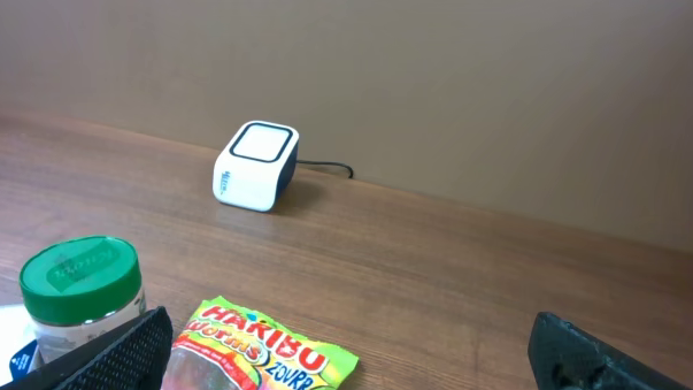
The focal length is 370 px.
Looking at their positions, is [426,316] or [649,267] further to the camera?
[649,267]

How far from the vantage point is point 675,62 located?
1.572ft

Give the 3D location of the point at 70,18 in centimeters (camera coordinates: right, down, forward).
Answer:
(-47.9, -30.6, 64.4)

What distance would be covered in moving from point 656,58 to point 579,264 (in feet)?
0.951

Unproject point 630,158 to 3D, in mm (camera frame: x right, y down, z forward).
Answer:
(418, -54, 539)

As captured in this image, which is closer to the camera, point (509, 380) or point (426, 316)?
point (509, 380)

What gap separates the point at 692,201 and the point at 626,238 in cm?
9.9

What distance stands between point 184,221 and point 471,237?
0.383 m

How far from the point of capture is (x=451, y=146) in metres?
0.593

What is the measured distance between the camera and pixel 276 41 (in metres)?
0.584

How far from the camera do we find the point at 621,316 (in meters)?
0.411

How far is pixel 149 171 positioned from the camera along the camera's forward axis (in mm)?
571

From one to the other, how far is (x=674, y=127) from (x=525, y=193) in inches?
8.29

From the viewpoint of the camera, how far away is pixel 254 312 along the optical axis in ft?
1.115

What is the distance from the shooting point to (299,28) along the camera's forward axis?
1.861 ft

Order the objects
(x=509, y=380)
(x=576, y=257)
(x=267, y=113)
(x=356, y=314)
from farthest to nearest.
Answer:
(x=267, y=113) > (x=576, y=257) > (x=356, y=314) > (x=509, y=380)

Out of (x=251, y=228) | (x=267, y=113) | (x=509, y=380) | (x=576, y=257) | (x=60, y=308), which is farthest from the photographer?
(x=267, y=113)

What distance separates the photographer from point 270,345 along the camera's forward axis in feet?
0.928

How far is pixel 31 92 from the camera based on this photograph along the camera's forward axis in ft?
2.390

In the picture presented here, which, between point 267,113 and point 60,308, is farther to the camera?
point 267,113

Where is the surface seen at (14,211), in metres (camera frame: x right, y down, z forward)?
(-0.386, 0.019, 0.434)

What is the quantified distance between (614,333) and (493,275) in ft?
0.427

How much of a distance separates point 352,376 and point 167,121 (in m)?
0.586
